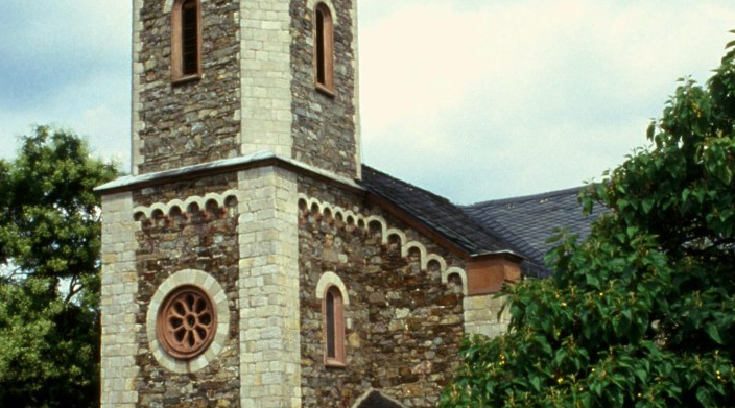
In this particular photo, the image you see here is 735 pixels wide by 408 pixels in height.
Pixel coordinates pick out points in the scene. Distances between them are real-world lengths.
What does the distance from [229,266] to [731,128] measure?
9.24 m

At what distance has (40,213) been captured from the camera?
29.4 m

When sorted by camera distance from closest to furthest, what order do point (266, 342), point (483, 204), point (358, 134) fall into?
1. point (266, 342)
2. point (358, 134)
3. point (483, 204)

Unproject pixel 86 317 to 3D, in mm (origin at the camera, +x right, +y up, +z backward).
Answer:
(-7005, -2832, -29201)

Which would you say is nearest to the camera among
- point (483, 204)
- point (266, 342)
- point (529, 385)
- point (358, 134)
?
point (529, 385)

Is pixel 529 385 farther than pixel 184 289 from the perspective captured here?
No

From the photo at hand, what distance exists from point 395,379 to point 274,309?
3075 millimetres

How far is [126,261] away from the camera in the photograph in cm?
1969

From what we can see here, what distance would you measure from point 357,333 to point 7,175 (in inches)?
540

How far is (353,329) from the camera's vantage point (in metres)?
20.1

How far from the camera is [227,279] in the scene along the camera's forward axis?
18712mm

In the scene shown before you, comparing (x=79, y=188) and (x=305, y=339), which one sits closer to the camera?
(x=305, y=339)

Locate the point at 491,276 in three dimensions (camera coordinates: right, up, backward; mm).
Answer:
(2065, -1202, -19504)

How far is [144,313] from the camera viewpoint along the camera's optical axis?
63.6ft

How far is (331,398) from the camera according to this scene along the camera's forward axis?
63.2 ft

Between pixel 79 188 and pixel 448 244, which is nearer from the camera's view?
pixel 448 244

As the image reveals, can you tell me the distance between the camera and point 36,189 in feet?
97.9

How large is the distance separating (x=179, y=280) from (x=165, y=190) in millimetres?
1568

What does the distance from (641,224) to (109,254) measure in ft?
34.3

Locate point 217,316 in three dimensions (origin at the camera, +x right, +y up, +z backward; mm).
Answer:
(-2380, -1791, -18613)

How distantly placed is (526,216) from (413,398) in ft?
22.8

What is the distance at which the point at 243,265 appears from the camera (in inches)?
731

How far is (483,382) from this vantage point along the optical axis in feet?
40.1
